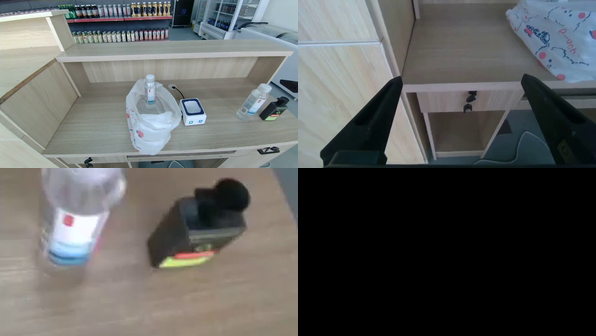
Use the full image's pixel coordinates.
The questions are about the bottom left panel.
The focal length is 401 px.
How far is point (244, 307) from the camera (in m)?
0.44
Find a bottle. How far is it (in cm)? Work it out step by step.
Pixel: (81, 193)
Endpoints: (41, 188), (124, 191)
Apparent size = √((124 − 41)² + (191 − 188)²) = 83 px
Physical size ≈ 5.6 cm
Depth = focal length × physical size ÷ apparent size = 401 × 5.6 ÷ 83 = 27.1 cm
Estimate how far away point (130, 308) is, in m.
0.41
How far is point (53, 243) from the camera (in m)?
0.31
